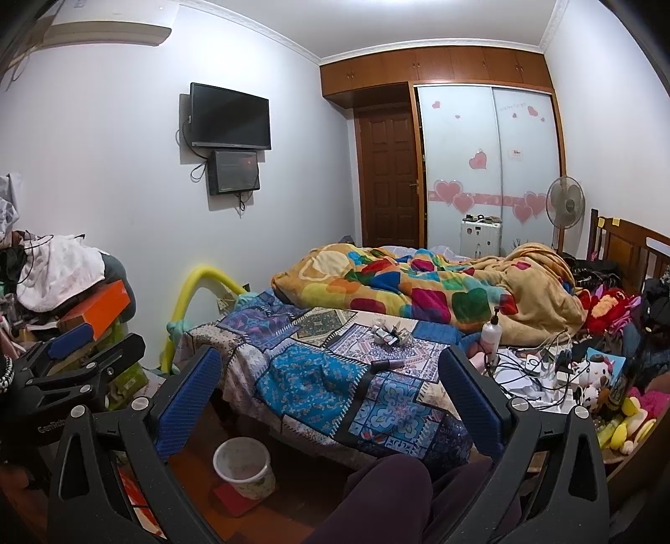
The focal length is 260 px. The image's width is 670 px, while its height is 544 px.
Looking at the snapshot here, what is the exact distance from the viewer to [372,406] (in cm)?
56.2

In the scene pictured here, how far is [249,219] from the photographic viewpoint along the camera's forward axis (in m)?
1.832

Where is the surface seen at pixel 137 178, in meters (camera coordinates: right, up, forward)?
(-1.004, 0.525, 1.021)

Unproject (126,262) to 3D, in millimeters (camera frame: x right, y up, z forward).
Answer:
(-1038, 78, 1038)

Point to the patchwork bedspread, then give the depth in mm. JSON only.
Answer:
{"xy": [310, 373], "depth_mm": 659}

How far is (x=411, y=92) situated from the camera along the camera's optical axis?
2021mm

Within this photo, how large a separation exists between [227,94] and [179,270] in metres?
1.199

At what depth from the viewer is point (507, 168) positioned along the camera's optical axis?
186.5 centimetres

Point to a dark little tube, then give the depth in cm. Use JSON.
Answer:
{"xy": [387, 364], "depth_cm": 61.9}

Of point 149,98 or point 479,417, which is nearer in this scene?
point 479,417

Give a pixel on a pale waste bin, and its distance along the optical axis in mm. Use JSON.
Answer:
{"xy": [245, 467], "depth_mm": 716}

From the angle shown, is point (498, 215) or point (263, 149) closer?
point (263, 149)

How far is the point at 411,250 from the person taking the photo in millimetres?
1647

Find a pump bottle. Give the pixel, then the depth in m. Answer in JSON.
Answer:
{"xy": [491, 333], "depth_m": 0.687}

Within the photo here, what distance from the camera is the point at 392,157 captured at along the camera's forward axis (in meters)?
2.953

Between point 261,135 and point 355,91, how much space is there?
1454 mm

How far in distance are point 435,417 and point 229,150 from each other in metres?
1.760

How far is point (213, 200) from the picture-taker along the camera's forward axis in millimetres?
1514

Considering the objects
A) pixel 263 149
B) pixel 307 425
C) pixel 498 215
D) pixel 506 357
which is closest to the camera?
pixel 307 425

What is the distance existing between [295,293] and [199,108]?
4.133 ft

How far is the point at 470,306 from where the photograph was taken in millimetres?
811
